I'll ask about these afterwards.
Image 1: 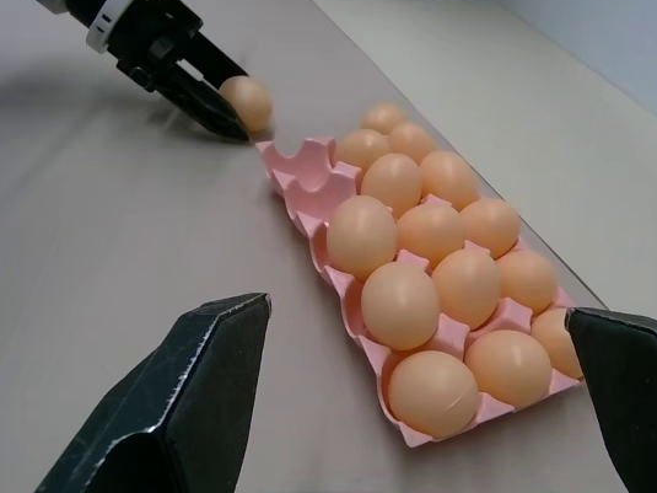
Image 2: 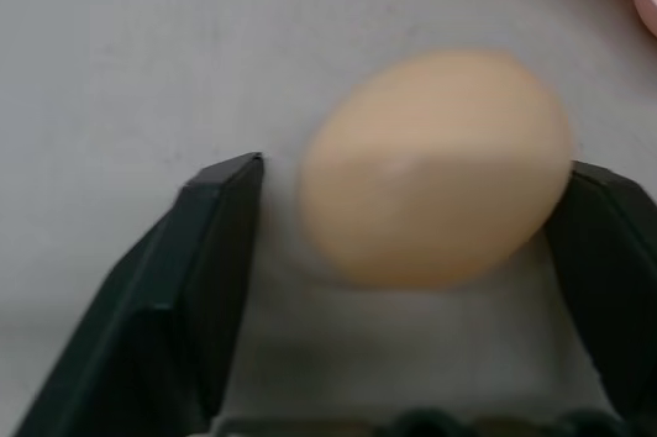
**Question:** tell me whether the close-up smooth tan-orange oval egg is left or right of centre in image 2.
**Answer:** right

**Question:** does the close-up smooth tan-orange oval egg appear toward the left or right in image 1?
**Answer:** right

